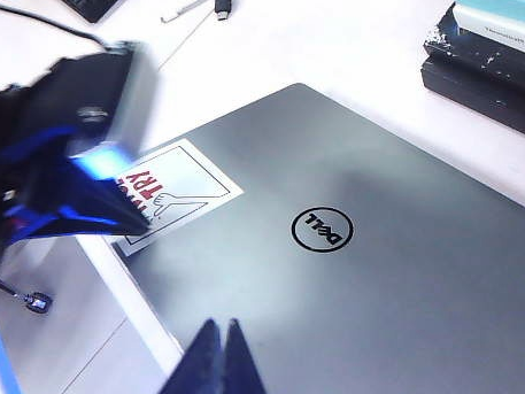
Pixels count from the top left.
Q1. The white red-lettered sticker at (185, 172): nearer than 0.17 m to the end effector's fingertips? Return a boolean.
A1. false

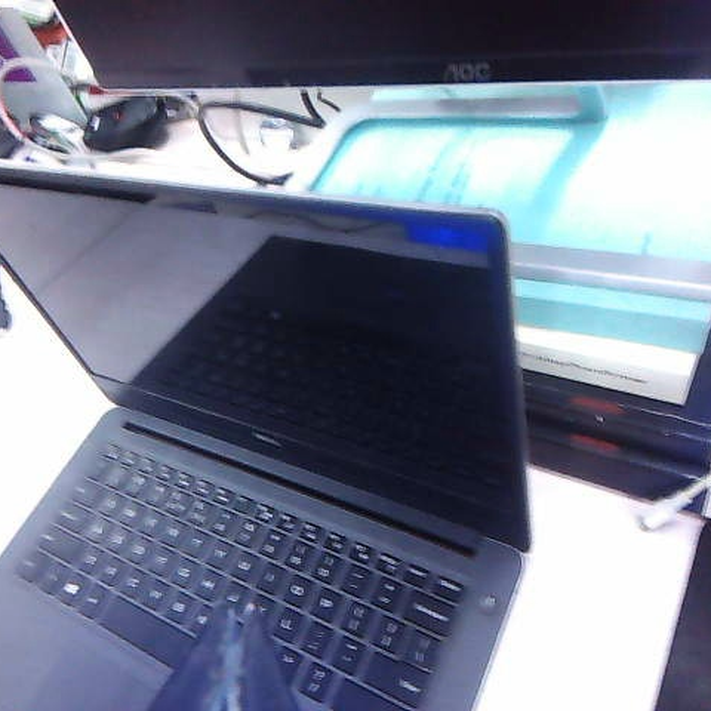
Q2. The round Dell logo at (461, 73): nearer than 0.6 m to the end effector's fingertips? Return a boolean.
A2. true

